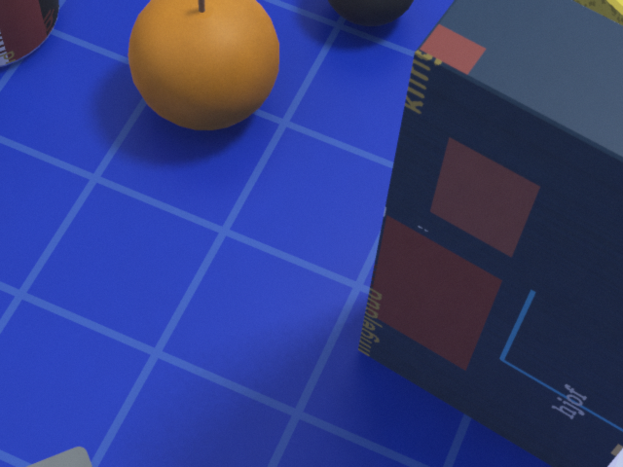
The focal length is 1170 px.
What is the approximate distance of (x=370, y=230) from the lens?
0.471 meters

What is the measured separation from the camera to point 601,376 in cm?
35.5

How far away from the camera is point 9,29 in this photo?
0.482m

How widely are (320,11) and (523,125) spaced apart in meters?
0.256

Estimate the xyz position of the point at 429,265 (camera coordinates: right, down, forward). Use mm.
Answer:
(37, 10, 363)

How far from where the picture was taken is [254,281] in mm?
458

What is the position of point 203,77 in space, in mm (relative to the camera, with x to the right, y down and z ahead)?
(-41, -59, 448)

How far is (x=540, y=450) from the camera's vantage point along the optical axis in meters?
0.421

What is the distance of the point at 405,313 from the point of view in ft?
1.307

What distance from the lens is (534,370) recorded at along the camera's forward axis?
376 millimetres

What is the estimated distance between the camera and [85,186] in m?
0.476

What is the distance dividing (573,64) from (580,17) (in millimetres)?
15

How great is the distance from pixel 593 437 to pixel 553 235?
4.17 inches

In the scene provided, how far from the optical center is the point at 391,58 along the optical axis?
0.514 meters

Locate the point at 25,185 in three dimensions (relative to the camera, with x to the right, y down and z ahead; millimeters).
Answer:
(-115, -19, 475)

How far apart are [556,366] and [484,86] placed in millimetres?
120
